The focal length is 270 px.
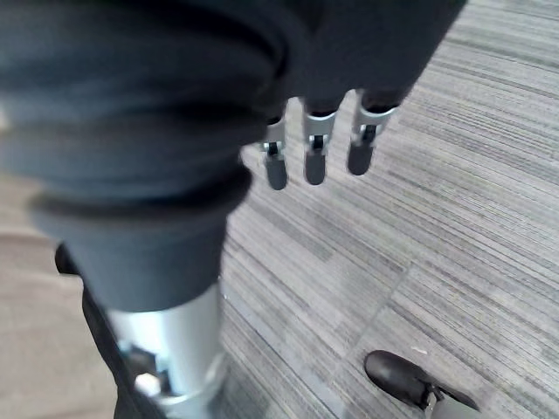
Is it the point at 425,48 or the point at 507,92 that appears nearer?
the point at 425,48

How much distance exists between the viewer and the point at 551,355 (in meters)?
0.46

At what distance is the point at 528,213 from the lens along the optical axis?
0.51 meters

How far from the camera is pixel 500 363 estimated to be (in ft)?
1.57

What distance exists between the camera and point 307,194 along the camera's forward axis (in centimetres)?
66.8

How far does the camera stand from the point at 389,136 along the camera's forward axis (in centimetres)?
63.1

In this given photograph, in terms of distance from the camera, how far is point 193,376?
139 mm

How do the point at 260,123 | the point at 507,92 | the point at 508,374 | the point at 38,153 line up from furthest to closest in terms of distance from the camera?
the point at 507,92 > the point at 508,374 > the point at 260,123 > the point at 38,153

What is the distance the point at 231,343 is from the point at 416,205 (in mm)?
509

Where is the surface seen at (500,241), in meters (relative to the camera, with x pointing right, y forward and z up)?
(0.440, 0.519, -0.035)

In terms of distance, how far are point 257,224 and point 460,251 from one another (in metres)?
0.43

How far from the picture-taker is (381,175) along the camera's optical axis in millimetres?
616

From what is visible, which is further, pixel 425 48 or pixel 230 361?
pixel 230 361

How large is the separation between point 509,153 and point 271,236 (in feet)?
1.69

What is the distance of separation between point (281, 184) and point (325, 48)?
0.430ft

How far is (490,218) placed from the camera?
53.2cm

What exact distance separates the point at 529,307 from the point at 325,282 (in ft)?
1.17

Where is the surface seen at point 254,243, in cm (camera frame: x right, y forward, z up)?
(-2.9, 68.1, -5.0)

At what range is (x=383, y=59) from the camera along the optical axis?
0.08 m

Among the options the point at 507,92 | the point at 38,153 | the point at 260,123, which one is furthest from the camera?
the point at 507,92

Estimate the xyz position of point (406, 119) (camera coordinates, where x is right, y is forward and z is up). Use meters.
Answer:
(0.316, 0.625, 0.234)

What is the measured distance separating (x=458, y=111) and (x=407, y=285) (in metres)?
0.39
